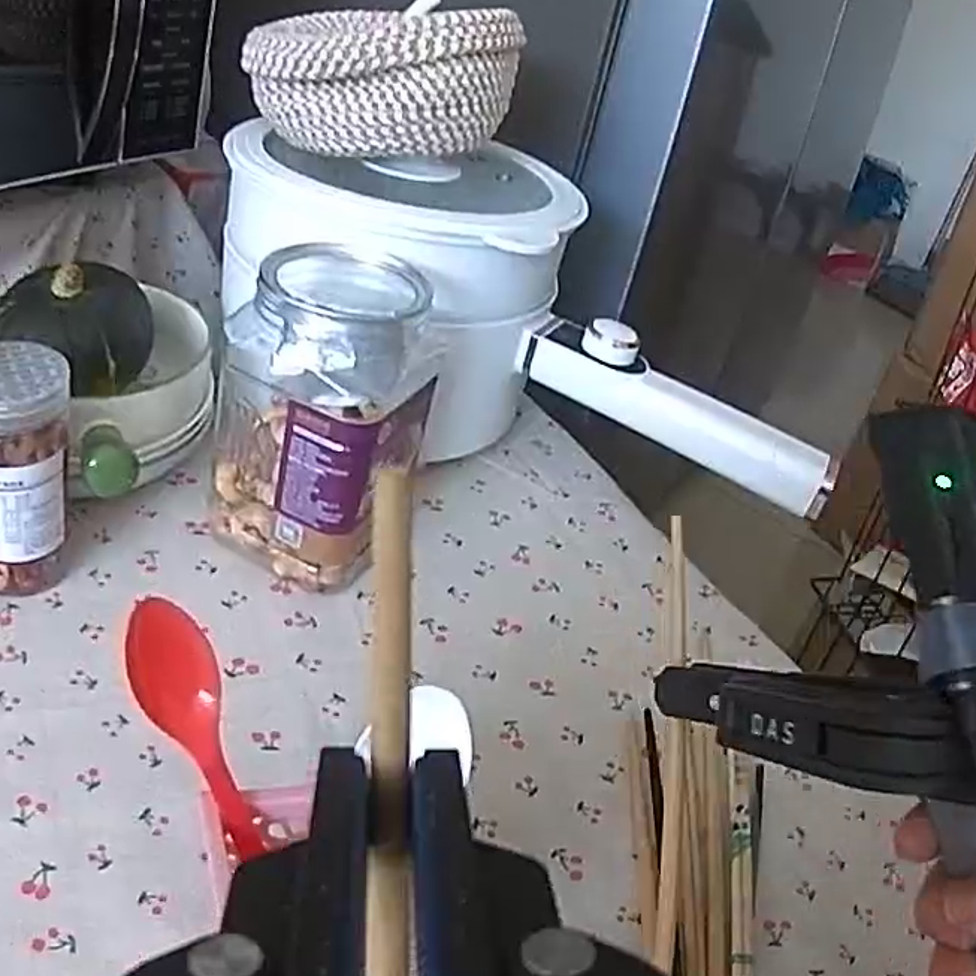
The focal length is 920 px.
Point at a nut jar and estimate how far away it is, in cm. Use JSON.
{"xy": [331, 351], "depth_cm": 42.3}
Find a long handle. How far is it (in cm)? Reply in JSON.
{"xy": [389, 649], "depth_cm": 13.9}
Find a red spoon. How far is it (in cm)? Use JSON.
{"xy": [172, 668], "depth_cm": 25.9}
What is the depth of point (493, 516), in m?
0.578
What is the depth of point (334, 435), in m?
0.433
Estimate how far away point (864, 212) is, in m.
2.250
